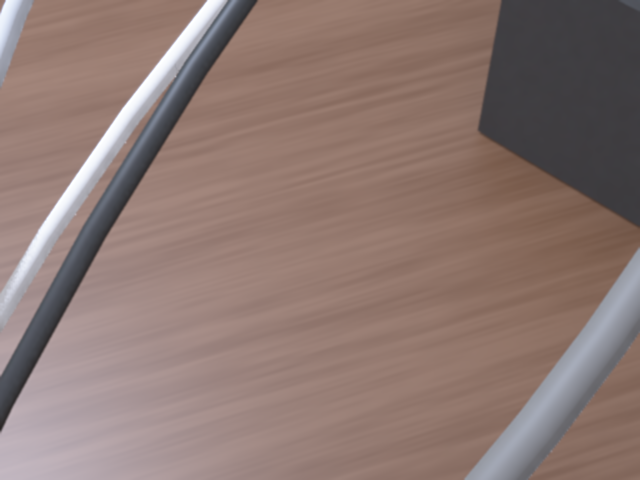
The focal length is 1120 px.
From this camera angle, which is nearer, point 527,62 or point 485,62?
point 527,62

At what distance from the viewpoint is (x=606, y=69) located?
438 millimetres

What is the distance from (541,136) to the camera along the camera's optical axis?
49.3 centimetres

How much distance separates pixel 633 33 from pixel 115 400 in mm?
246

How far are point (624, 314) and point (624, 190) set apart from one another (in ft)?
0.73

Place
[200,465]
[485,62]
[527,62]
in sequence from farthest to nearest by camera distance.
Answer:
1. [485,62]
2. [527,62]
3. [200,465]

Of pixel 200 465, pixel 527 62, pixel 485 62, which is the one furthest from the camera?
pixel 485 62

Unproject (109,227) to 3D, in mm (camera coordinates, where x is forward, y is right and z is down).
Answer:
(175, -33, -2)

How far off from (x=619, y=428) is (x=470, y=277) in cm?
8.8

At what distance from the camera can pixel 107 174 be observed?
1.674ft

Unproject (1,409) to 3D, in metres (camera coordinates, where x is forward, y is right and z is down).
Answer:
(0.174, -0.050, 0.026)

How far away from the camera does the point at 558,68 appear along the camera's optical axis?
455 millimetres

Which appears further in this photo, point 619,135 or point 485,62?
point 485,62

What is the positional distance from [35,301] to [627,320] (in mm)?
283

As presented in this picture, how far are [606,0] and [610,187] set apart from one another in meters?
0.10

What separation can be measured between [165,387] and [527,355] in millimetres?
149

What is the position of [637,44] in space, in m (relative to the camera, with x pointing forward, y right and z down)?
(0.418, 0.119, -0.073)

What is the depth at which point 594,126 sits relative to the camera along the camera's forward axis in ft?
1.53

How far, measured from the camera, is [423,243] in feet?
1.60

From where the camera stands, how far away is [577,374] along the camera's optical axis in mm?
267

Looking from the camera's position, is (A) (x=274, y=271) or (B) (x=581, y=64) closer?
(B) (x=581, y=64)

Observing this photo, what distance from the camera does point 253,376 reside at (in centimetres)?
45.5

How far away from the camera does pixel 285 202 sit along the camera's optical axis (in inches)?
19.74
